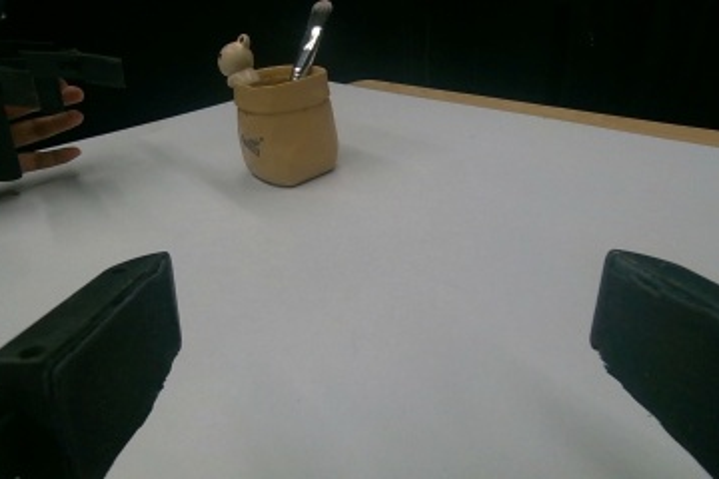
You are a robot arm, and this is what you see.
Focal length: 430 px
Question: Would the cup seen at (284, 114) have a bigger row number than the brush seen at (314, 26) in an image array where row 0 is the top?
A) no B) yes
Answer: B

Question: After mirroring the image top-to-bottom, which would appear higher, the brush seen at (314, 26) or the cup seen at (284, 114)?
A) the brush B) the cup
Answer: B

